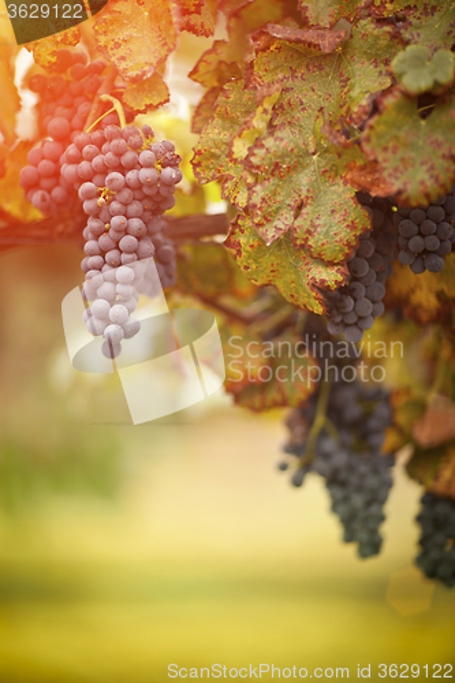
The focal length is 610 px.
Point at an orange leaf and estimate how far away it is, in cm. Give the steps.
Position in the image: (146, 94)
Edge pixels: (125, 103), (167, 86)
Size in pixels = √((167 − 125)² + (103 − 86)²) = 45 px
True size ≈ 3.5 cm
Distance from the camera = focal length × true size / size in pixels = 610 × 3.5 / 45 = 47.4 cm
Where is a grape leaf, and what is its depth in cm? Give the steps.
Position in the image: (305, 194)
Edge pixels: (261, 140), (350, 250)
Size in pixels = √((350 − 261)² + (250 − 140)²) = 141 px
True size ≈ 9.8 cm
Distance from the camera = focal length × true size / size in pixels = 610 × 9.8 / 141 = 42.4 cm
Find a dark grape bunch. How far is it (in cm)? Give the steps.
Position in the image: (122, 223)
Edge pixels: (114, 357), (125, 127)
Size in pixels = √((125 − 114)² + (357 − 127)²) = 230 px
True size ≈ 16.9 cm
Distance from the camera = focal length × true size / size in pixels = 610 × 16.9 / 230 = 44.8 cm
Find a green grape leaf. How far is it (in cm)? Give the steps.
Position in the image: (325, 74)
Edge pixels: (247, 84), (392, 58)
Size in pixels = √((392 − 247)² + (84 − 58)²) = 147 px
True size ≈ 10.3 cm
Distance from the camera = focal length × true size / size in pixels = 610 × 10.3 / 147 = 42.7 cm
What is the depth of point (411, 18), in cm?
40.0
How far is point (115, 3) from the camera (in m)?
0.46
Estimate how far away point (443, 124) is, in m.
0.38
